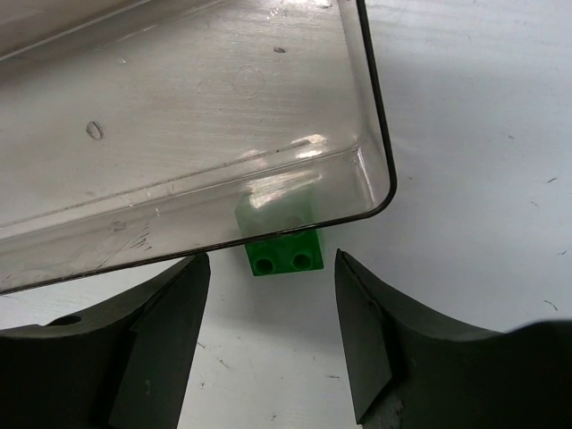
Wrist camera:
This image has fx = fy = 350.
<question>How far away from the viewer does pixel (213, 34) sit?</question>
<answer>approximately 0.13 m</answer>
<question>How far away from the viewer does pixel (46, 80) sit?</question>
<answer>approximately 0.14 m</answer>
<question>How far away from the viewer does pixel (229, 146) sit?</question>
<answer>approximately 0.15 m</answer>
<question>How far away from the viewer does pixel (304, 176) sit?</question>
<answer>approximately 0.15 m</answer>
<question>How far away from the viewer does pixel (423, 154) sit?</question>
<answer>approximately 0.14 m</answer>
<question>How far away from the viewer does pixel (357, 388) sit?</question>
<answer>approximately 0.10 m</answer>
